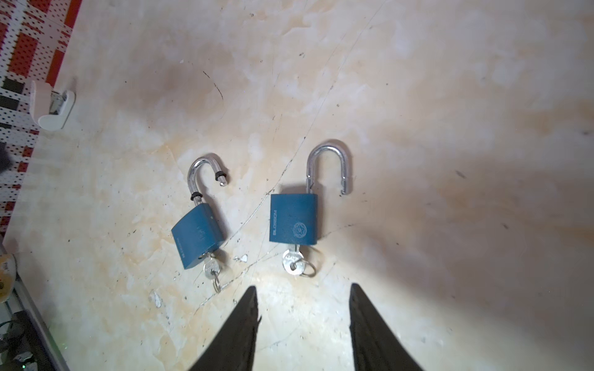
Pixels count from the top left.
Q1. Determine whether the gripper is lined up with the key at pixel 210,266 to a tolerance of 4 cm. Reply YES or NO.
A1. NO

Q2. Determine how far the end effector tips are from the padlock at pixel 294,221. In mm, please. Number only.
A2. 61

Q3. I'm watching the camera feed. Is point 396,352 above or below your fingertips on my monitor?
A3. below

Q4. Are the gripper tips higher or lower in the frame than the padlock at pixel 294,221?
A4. lower

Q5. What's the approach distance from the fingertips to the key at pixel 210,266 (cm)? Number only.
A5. 7.1

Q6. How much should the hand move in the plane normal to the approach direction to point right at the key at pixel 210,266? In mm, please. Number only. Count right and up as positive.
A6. [-77, -58]

